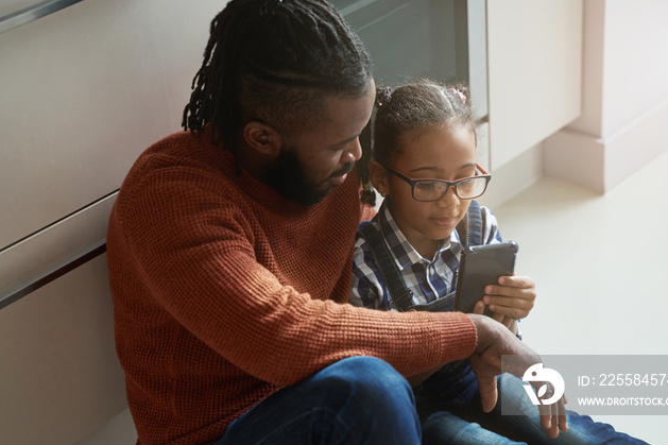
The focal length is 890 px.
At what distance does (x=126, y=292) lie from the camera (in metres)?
1.13

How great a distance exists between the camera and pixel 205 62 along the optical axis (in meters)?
1.12

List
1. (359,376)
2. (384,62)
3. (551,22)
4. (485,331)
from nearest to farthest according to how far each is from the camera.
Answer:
(359,376) → (485,331) → (384,62) → (551,22)

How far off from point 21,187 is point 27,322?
0.61ft

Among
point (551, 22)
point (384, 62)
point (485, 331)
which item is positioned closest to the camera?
point (485, 331)

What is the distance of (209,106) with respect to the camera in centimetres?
112

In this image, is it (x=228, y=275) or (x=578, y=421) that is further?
(x=578, y=421)

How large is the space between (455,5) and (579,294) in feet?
2.07

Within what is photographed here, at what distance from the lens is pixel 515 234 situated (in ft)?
6.67

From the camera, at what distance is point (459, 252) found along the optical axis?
4.31 ft

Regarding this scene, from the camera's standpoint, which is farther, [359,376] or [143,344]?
[143,344]

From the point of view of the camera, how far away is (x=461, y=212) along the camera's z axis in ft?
4.09

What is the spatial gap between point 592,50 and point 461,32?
0.45 metres

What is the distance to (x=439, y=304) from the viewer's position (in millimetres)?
1277

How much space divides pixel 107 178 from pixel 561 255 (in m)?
1.09

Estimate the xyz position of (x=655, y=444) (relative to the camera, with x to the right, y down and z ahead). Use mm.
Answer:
(524, 362, 1445)

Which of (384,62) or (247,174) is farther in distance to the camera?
(384,62)

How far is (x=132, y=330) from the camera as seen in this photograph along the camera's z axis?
1132mm

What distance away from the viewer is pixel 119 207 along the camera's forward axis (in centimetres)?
107

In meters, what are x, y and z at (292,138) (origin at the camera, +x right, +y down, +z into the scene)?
(-0.05, -0.10, 1.07)

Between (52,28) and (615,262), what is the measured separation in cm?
128

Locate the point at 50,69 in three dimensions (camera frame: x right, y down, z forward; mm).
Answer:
(-350, -189, 1099)

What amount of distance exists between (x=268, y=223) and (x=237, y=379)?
0.20m
